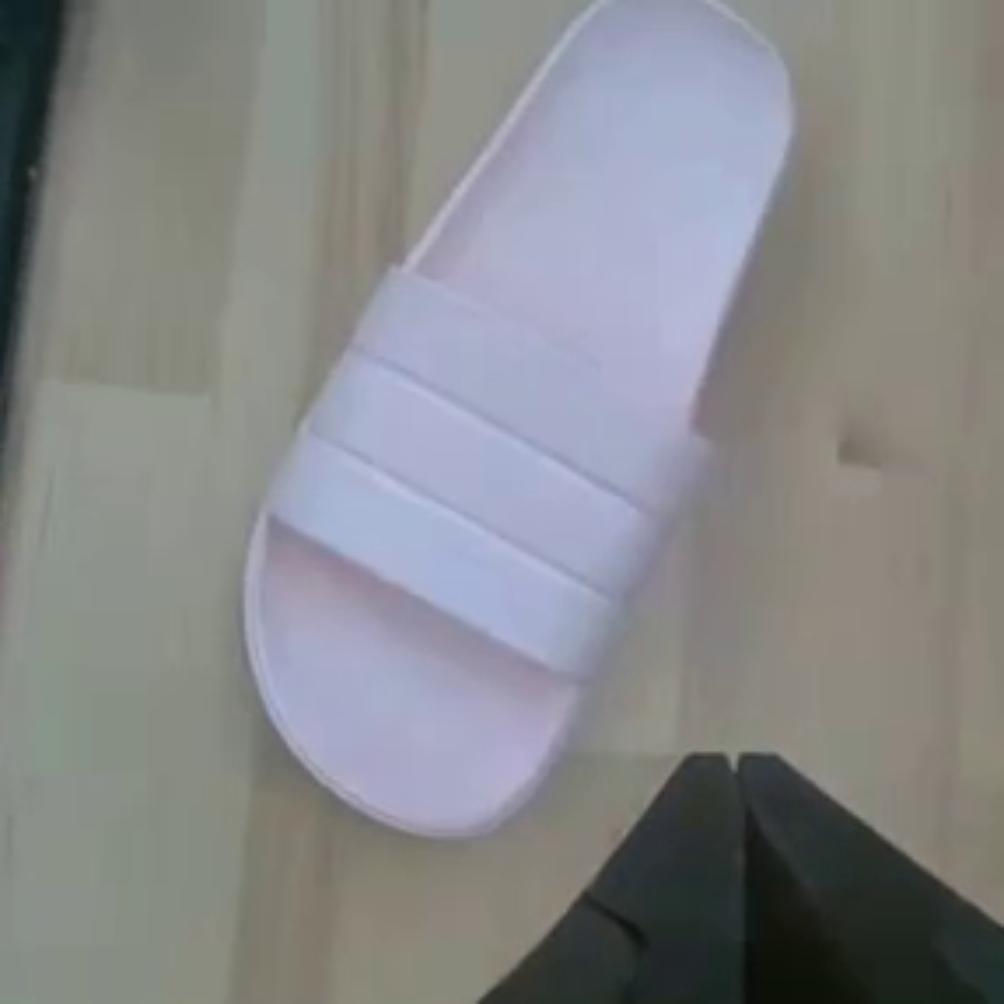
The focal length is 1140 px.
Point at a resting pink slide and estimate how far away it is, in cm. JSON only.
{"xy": [491, 467], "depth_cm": 28.5}
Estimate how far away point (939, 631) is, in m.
0.373
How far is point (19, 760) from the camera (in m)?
0.300
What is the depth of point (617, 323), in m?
0.320
